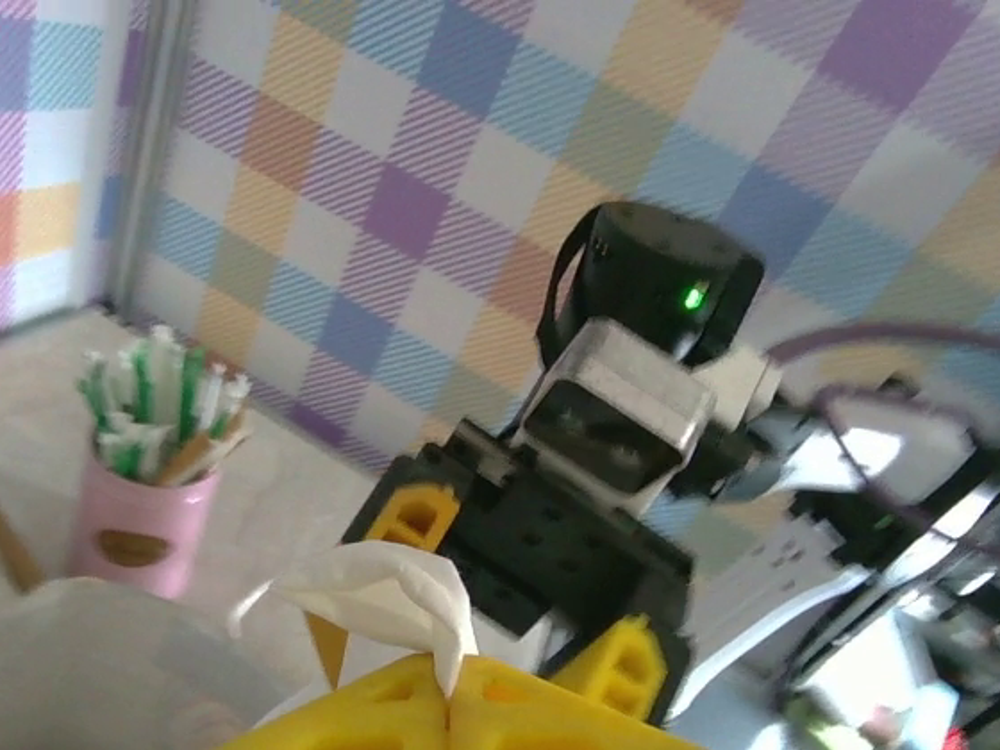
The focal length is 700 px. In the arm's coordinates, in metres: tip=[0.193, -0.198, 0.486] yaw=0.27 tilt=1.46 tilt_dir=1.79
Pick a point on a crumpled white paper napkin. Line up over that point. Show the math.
Crumpled white paper napkin: pixel (390, 599)
Where the gripper would land: (447, 696)
Error right in the picture ≈ -0.012 m
Error up in the picture ≈ 0.004 m
Picture right, in the arm's axes = (cos(yaw), sin(yaw)) = (cos(0.27), sin(0.27)) = (0.964, 0.267)
Picture up, in the arm's axes = (-sin(yaw), cos(yaw)) = (-0.267, 0.964)
Move = error right × picture right + error up × picture up = -0.012 × (0.964, 0.267) + 0.004 × (-0.267, 0.964) = (-0.013, 0.001) m
Target = tip + move = (0.193, -0.198) + (-0.013, 0.001) = (0.180, -0.197) m
Distance to move = √((-0.013)² + 0.001²) = 0.013 m
Lined up already (within 0.02 m)? 0.013 < 0.02, so yes
